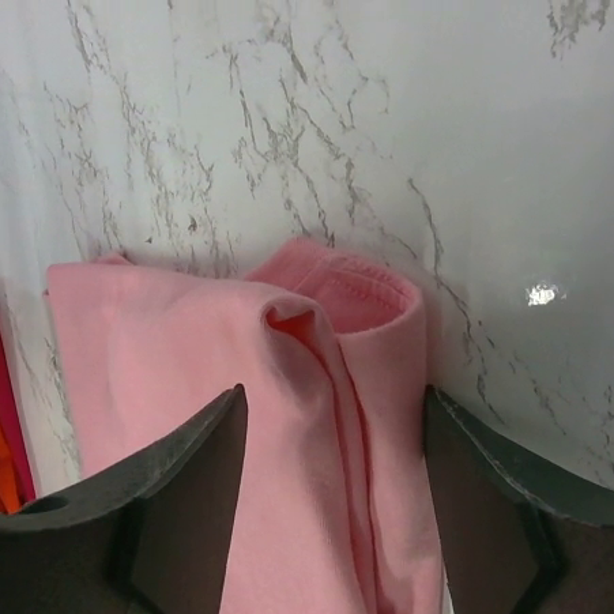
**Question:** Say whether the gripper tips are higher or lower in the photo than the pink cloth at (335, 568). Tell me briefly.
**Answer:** In the photo, the gripper tips appear higher than the pink cloth at (335, 568).

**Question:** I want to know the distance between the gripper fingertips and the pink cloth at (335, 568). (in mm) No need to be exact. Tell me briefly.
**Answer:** Close to 48 mm.

